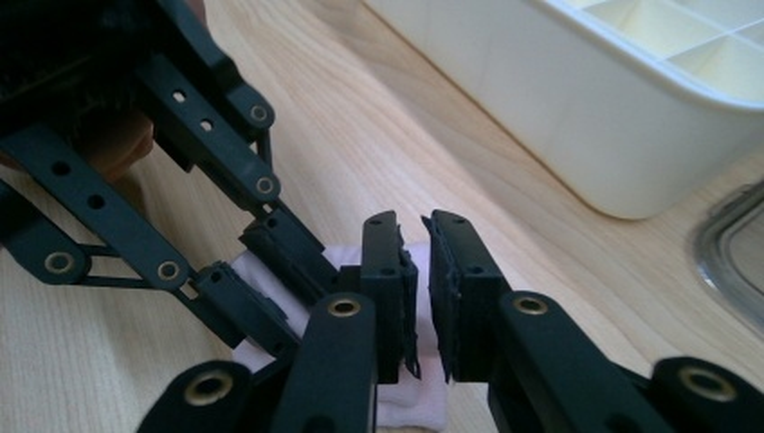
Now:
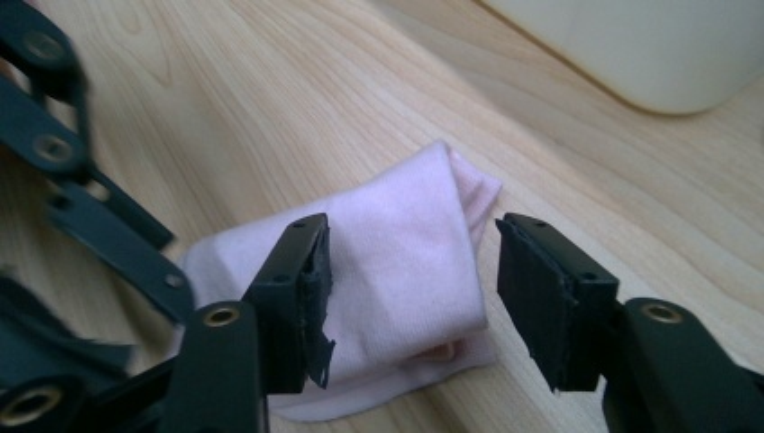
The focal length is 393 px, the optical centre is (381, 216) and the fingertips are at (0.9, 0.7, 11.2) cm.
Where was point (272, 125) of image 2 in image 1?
[306, 185]
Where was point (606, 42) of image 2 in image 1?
[574, 157]
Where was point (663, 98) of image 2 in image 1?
[615, 204]
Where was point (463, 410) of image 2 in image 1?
out of view
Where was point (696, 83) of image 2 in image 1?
[637, 198]
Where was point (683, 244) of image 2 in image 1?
[621, 321]
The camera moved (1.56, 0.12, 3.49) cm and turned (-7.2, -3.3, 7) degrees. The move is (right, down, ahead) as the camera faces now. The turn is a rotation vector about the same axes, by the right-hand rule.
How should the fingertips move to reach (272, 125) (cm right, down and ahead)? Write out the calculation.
Same point in image 1: (306, 185)
Lens distortion: small
Without the rotation = (306, 185) rotated by (7.2, 3.3, -7) degrees = (322, 143)
Parallax in x = 322 − 272 = 50 px
Pixels from centre = 322 − 381 = -59 px
Depth = (focal length × move right − pixels from centre × move ahead) ÷ parallax = (393 × 1.56 − (-59) × 3.49) ÷ 50 = (613.08 − (-205.91)) ÷ 50 = 818.99 ÷ 50 = 16.4 cm
Right of the camera = (x − centre x) × depth ÷ focal length = (272 − 381) × 16.4 ÷ 393 = -4.5 cm
Down from the camera = (y − centre y) × depth ÷ focal length = (125 − 216) × 16.4 ÷ 393 = -3.8 cm
From the fingertips = (right, down, depth) − fingertips = (-4.5, -3.8, 16.4) − (0.9, 0.7, 11.2) = (-5.4, -4.5, 5.2) cm
If I closed now, would that point be between the fingertips? no
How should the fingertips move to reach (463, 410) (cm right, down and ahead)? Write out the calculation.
Same point in image 1: out of view, so can't triangulate
Depth by eye ≈ 10.7 cm
Right of the camera = (x − centre x) × depth ÷ focal length = (463 − 381) × 10.7 ÷ 393 = 2.2 cm
Down from the camera = (y − centre y) × depth ÷ focal length = (410 − 216) × 10.7 ÷ 393 = 5.3 cm
From the fingertips = (right, down, depth) − fingertips = (2.2, 5.3, 10.7) − (0.9, 0.7, 11.2) = (1.3, 4.6, -0.5) cm
If I closed now, would that point be between the fingertips? no
